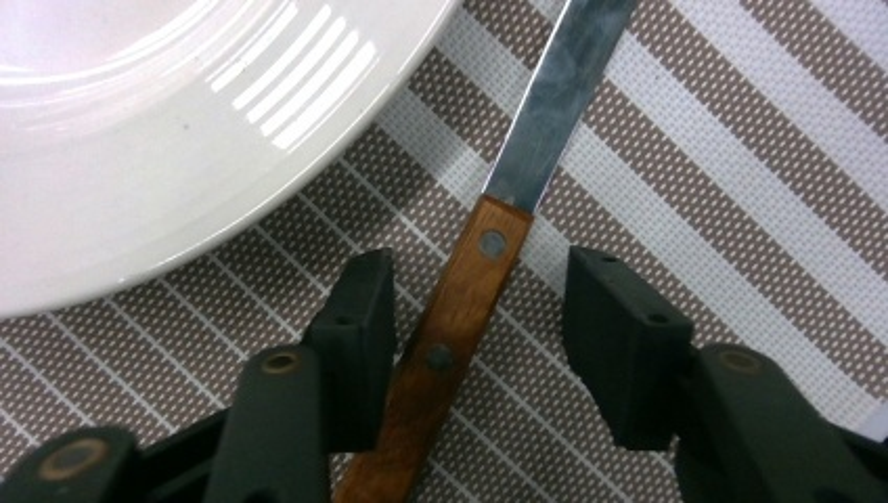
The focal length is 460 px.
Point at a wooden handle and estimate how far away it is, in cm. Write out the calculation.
Location: (432, 365)
Endpoints: (407, 345), (463, 373)
Span in the image = sqrt((463 - 407)^2 + (373 - 345)^2) = 63 px
Real span: about 1.3 cm
Distance = focal length * real span / span in the image = 460 * 1.3 / 63 = 9.5 cm
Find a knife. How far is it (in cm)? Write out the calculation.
Location: (384, 470)
Endpoints: (459, 238), (512, 263)
Span in the image = sqrt((512 - 459)^2 + (263 - 238)^2) = 59 px
Real span: about 1.2 cm
Distance = focal length * real span / span in the image = 460 * 1.2 / 59 = 9.4 cm
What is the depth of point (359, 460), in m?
0.095
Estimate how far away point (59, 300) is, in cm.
8.2
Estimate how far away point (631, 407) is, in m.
0.071
